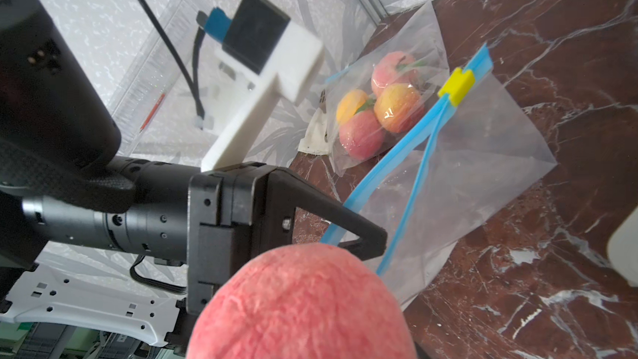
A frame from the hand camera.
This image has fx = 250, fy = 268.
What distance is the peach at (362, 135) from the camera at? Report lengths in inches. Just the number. 15.7
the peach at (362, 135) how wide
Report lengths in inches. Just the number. 2.6
